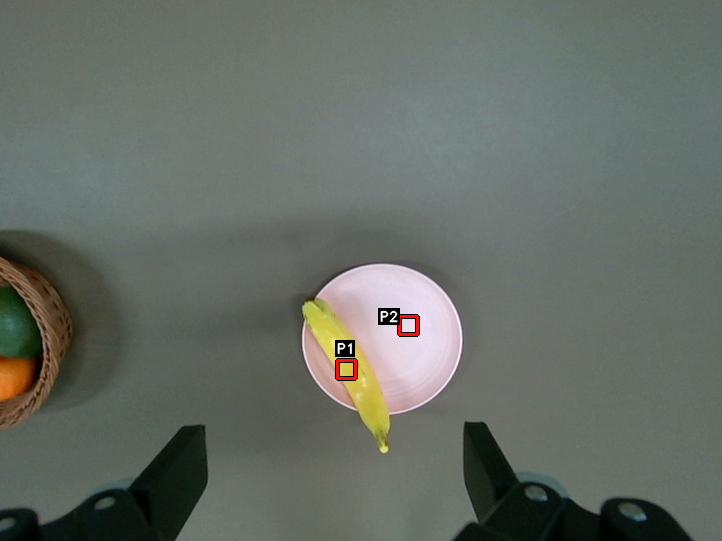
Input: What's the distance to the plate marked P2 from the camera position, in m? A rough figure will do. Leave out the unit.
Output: 0.55
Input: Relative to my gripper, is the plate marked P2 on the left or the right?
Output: right
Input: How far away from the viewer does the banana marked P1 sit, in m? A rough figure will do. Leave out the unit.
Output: 0.52
